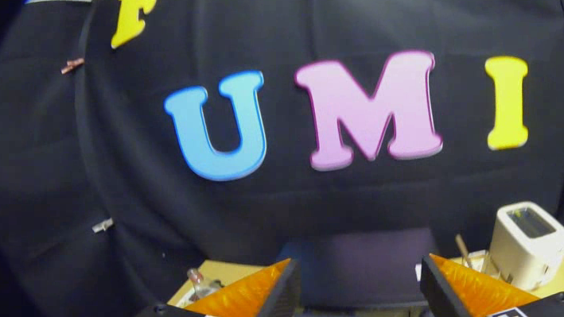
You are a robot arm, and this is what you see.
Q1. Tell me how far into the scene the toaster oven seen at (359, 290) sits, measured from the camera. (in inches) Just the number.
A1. 14.5

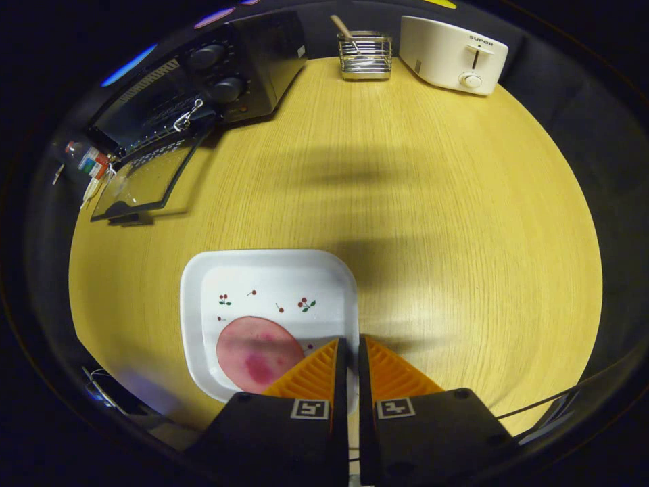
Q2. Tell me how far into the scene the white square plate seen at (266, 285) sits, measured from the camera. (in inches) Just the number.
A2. 6.7

